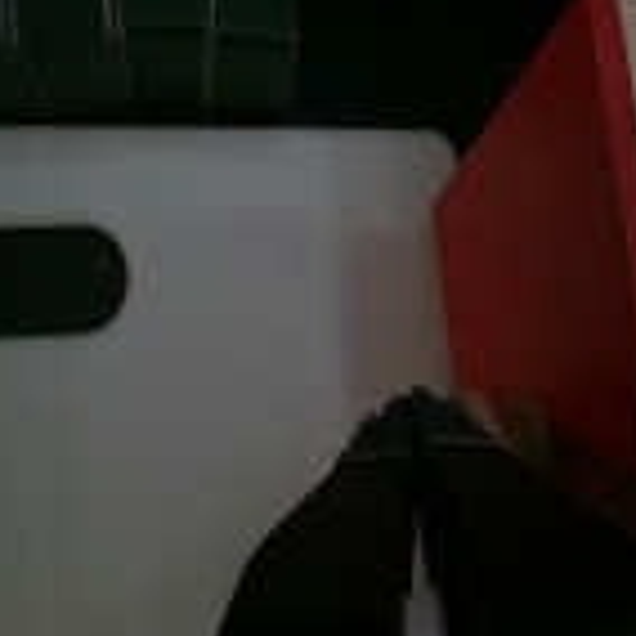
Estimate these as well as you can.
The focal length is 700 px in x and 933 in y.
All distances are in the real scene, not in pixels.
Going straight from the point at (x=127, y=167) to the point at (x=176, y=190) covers 1.5 cm.
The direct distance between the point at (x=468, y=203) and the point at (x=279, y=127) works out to 6.2 cm.
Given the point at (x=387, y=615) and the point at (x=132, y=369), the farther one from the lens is the point at (x=132, y=369).
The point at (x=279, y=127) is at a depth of 22.0 cm.
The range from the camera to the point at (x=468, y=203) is 19.5 cm.
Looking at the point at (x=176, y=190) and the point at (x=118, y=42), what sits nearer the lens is the point at (x=118, y=42).
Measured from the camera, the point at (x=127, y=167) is 21.0 cm away.
